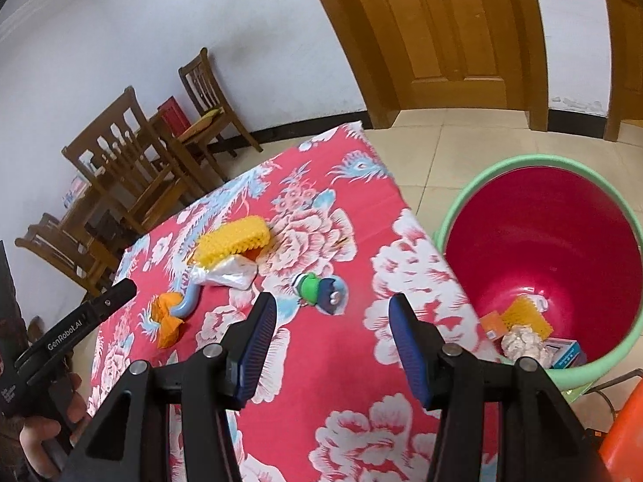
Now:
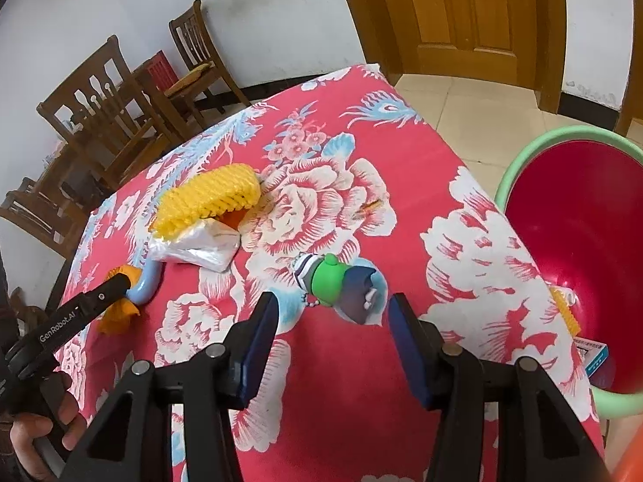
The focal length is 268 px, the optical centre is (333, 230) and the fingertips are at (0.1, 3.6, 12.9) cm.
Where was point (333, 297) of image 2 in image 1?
[314, 298]
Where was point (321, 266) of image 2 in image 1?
[306, 280]
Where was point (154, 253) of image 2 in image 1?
[196, 279]
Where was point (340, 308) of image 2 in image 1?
[319, 305]
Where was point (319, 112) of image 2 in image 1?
[312, 171]
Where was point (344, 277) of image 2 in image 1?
[318, 285]
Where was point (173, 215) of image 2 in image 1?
[211, 252]
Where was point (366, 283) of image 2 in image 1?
[330, 287]
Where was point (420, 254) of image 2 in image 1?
[369, 270]
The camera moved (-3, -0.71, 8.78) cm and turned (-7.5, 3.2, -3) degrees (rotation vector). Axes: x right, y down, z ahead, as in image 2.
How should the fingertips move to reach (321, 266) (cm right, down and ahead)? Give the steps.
Same point in image 1: (306, 280)
Lens distortion: small
With the camera's turn undone = (306, 280) rotated by (7.5, -3.2, 3) degrees = (290, 243)
Disparity in x = 290 − 321 = -31 px
Pixels from centre = 290 − 333 = -43 px
Depth = (focal length × move right − pixels from centre × move ahead) ÷ disparity = (268 × (-3) − (-43) × 8.78) ÷ (-31) = (-804 − (-377.54)) ÷ (-31) = -426.46 ÷ (-31) = 13.8 cm
Right of the camera = (x − centre x) × depth ÷ focal length = (321 − 333) × 13.8 ÷ 268 = -0.6 cm
Down from the camera = (y − centre y) × depth ÷ focal length = (266 − 230) × 13.8 ÷ 268 = 1.9 cm
Offset = (right, down, depth) − fingertips = (-0.6, 1.9, 13.8) − (0.1, 3.6, 12.9) = (-0.7, -1.7, 0.9) cm
Would closing now pinch that exact spot? maybe
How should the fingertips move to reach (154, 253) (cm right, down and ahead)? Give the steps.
Same point in image 1: (196, 279)
Lens distortion: too large to triangulate
Depth by eye ≈ 17.3 cm
Right of the camera ≈ -13.9 cm
Down from the camera ≈ 1.8 cm
Offset = (right, down, depth) − fingertips = (-13.9, 1.8, 17.3) − (0.1, 3.6, 12.9) = (-14.0, -1.8, 4.4) cm
Would closing now pinch that exact spot? no
